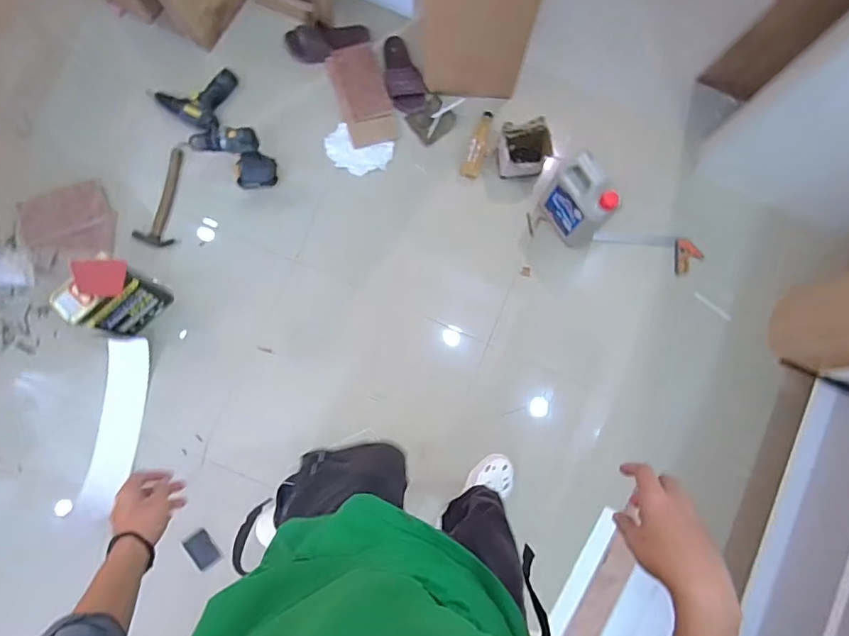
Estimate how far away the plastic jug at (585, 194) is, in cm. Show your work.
Opposite edges: (555, 170), (599, 229)
Actual span across the line of sight ≈ 20.3 cm
Apparent span = √((599 - 555)² + (229 - 170)²) = 74 px
Focal length ≈ 480 px
Depth = focal length × actual span / apparent span = 480 × 20.3 / 74 = 131.7 cm
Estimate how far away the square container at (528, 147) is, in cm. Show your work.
Opposite edges: (528, 120), (528, 177)
Actual span across the line of sight ≈ 16.7 cm
Apparent span = 177 - 120 = 57 px
Depth = focal length × actual span / apparent span = 480 × 16.7 / 57 = 140.6 cm
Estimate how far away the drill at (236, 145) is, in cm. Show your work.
Opposite edges: (205, 130), (275, 185)
Actual span across the line of sight ≈ 23.7 cm
Apparent span = √((275 - 205)² + (185 - 130)²) = 89 px
Depth = focal length × actual span / apparent span = 480 × 23.7 / 89 = 127.8 cm
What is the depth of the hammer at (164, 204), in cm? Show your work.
Opposite edges: (183, 147), (138, 241)
Actual span across the line of sight ≈ 30.0 cm
Apparent span = √((183 - 138)² + (241 - 147)²) = 104 px
Depth = focal length × actual span / apparent span = 480 × 30.0 / 104 = 138.5 cm
